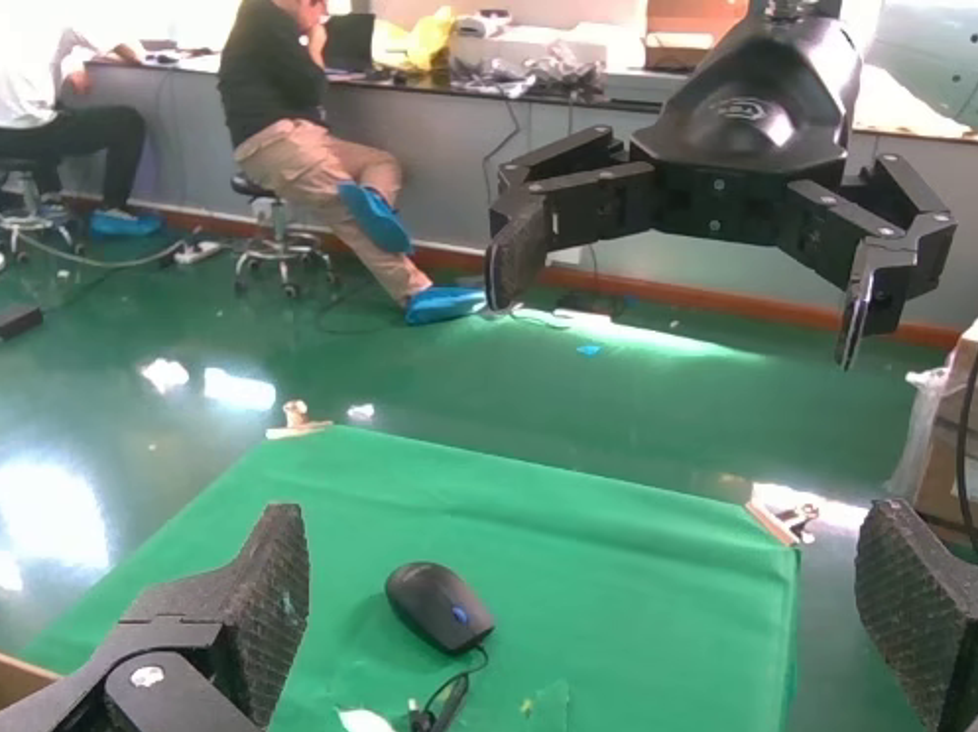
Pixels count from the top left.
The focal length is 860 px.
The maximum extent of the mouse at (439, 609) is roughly 10.3 cm.
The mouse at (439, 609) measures 6.2 cm across.
